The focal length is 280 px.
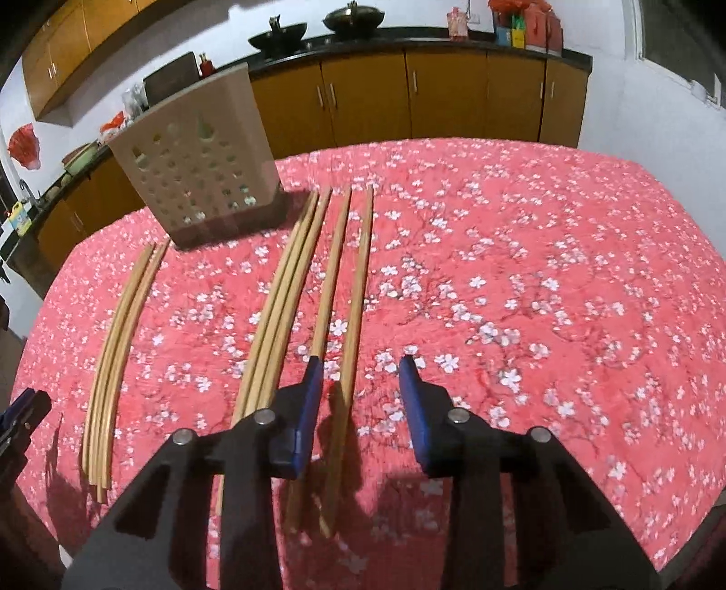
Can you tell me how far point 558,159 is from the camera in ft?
0.919

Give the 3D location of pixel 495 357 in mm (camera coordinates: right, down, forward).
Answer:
(73, 33, 137)

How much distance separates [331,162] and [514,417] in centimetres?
30.9

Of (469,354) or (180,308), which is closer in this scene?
(469,354)

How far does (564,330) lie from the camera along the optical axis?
0.137 meters

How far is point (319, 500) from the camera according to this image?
10.5cm

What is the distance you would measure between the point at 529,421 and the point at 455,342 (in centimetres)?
6.1

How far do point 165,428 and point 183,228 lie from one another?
0.609 ft

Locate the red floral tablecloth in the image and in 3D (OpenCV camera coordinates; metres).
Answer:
[521, 272], at (0.110, -0.016, 0.169)

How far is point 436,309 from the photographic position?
16.2cm

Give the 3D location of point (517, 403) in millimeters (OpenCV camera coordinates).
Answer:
(79, 55, 119)

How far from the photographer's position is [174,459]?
5.4 centimetres

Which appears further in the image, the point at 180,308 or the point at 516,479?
the point at 180,308

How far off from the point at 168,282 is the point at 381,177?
0.768ft

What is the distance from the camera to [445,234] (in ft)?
0.662

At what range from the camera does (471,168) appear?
0.264 metres

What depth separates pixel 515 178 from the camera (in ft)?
0.814

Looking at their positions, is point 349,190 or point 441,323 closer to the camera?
point 441,323
